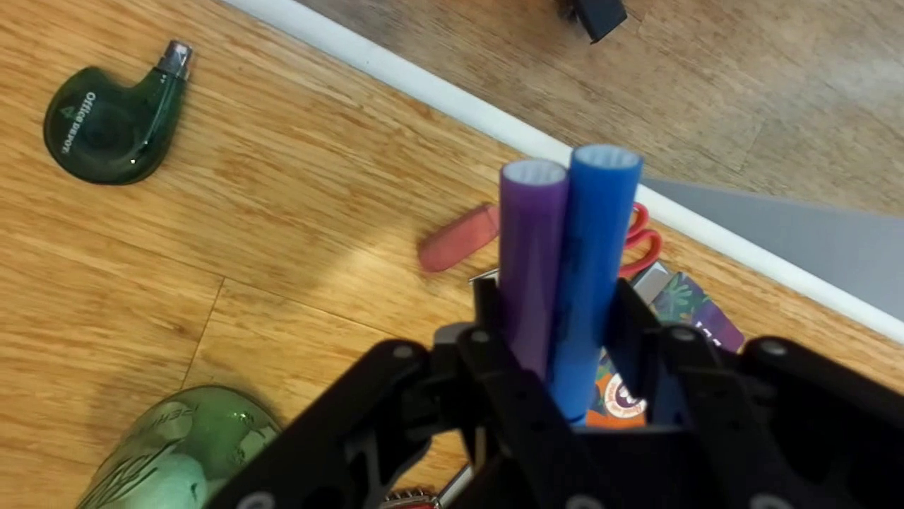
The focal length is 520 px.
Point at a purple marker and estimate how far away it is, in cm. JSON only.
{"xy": [530, 240], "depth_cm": 13.7}
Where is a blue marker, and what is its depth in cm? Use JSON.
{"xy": [600, 227], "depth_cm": 13.5}
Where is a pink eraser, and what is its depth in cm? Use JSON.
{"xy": [459, 238], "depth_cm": 31.0}
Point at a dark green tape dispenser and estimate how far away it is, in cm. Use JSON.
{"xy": [106, 134], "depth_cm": 25.3}
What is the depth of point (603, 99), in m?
1.092
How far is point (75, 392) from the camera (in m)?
0.293
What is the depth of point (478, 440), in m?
0.107
